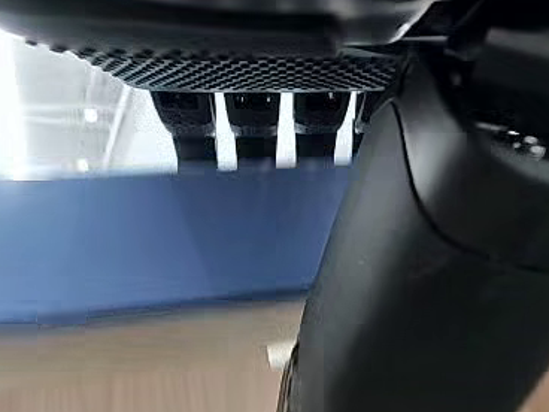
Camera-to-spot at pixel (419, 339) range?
6.2 cm
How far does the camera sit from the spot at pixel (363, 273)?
6.4 cm
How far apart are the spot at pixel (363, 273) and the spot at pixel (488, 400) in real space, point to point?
2.6 cm
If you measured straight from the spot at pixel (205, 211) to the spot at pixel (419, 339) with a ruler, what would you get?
6.0 cm
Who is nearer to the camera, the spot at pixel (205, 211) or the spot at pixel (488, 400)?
the spot at pixel (488, 400)
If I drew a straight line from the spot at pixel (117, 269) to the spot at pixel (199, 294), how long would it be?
1.8 cm
